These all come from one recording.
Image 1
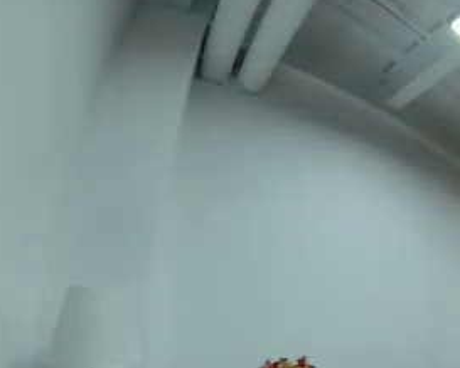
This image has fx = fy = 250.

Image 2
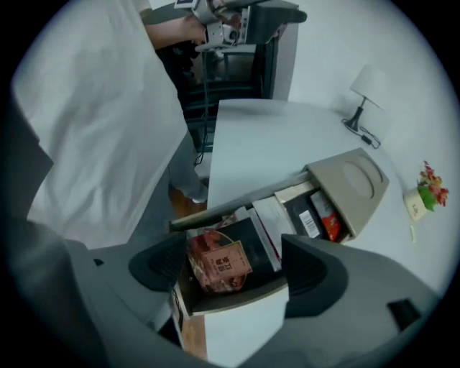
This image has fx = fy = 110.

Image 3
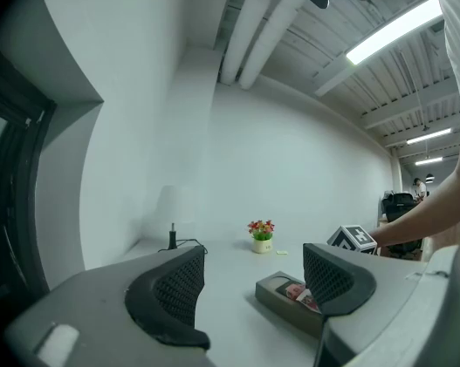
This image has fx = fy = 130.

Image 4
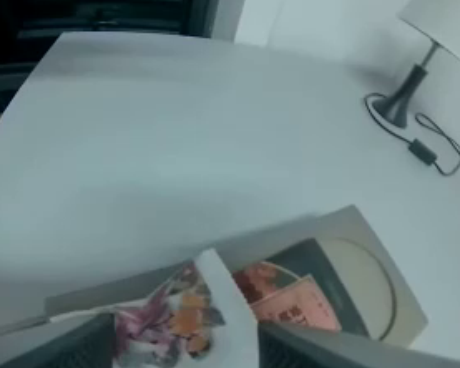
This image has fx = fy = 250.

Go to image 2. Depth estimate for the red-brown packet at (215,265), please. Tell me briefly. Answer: Around 0.3 feet.
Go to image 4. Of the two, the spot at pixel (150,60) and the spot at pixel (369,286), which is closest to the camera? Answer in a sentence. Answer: The spot at pixel (369,286) is in front.
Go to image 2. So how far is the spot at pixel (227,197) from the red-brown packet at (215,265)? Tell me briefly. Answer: Roughly 0.4 feet in a straight line.
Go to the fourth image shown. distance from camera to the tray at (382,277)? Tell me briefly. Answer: Looks like 0.6 feet.
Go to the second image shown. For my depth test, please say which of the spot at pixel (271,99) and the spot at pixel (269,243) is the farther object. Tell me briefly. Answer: The spot at pixel (271,99), by depth.
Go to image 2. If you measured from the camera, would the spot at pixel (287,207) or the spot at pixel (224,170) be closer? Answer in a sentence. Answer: The spot at pixel (287,207) is closer.
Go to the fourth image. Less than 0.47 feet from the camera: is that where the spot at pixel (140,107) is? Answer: no
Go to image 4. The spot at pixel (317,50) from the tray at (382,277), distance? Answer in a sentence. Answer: The distance is about 2.3 feet.
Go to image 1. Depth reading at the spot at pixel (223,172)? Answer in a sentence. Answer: The camera is 4.4 feet from the spot at pixel (223,172).
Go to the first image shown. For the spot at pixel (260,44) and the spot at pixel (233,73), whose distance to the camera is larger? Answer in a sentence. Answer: The spot at pixel (233,73) lies farther out.
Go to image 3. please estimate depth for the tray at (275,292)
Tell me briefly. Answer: Depth: 1.0 feet.
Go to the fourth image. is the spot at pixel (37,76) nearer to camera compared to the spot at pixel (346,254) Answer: no
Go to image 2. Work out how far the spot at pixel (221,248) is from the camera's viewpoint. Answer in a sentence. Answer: It's about 0.4 feet away.
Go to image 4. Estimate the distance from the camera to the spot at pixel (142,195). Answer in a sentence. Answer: It's roughly 0.8 feet from the lens.
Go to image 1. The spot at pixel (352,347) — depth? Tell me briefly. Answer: Close to 3.6 feet.
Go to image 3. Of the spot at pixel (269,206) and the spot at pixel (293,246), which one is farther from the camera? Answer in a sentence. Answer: The spot at pixel (269,206) is the more distant one.
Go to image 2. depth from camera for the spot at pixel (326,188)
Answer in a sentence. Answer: It's roughly 0.4 feet from the lens.
